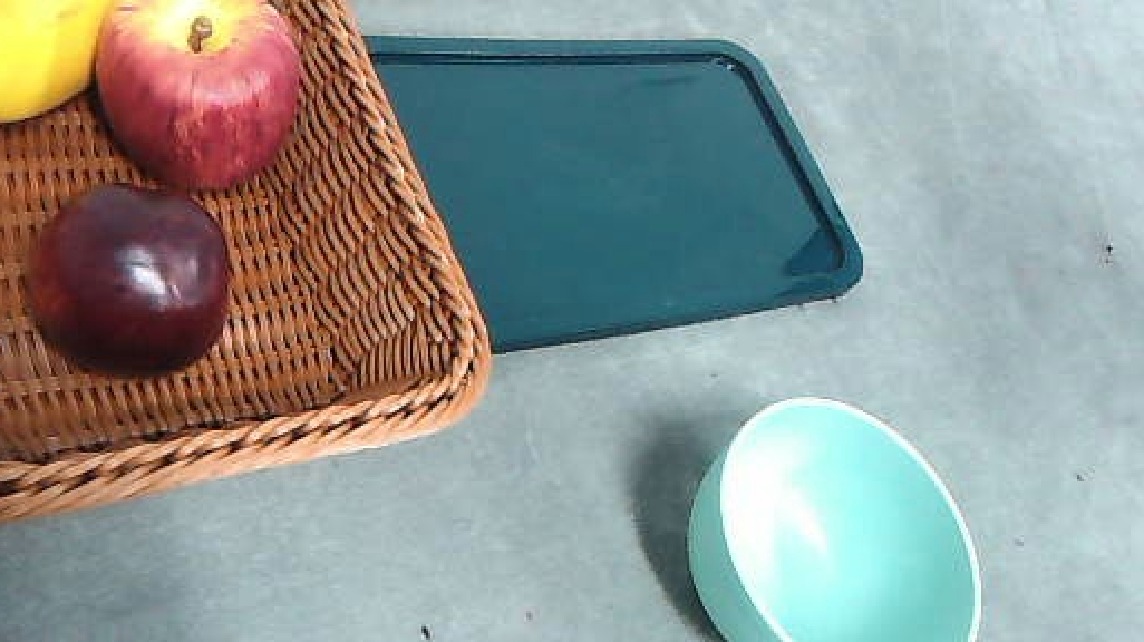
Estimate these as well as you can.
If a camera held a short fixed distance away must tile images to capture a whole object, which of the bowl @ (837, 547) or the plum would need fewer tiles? The plum
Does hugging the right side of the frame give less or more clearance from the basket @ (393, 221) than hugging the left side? More
